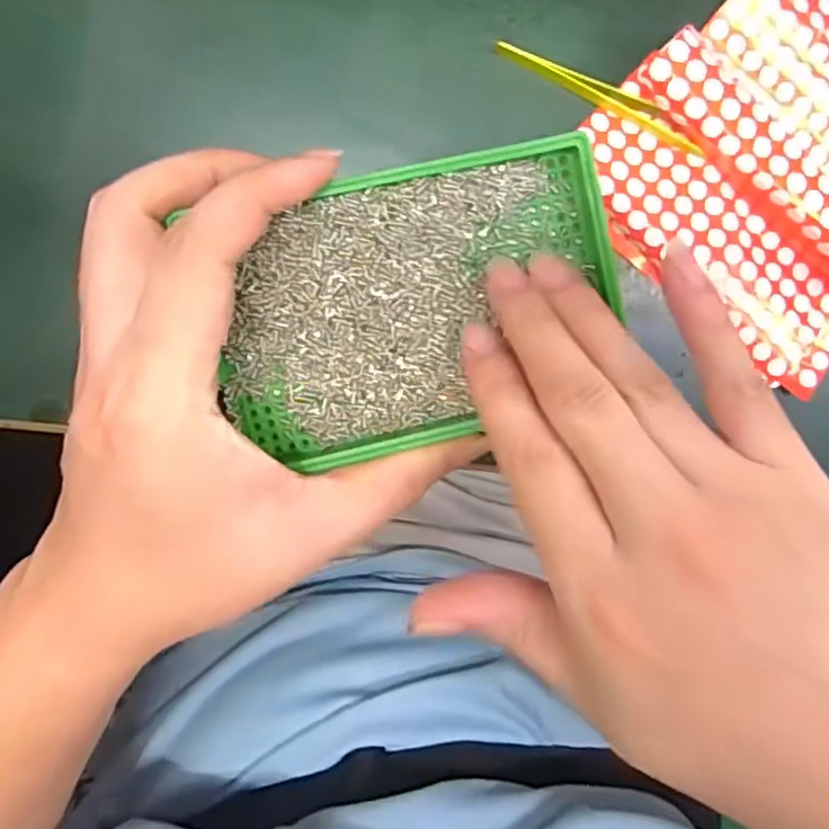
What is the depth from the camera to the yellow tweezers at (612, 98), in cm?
28.0
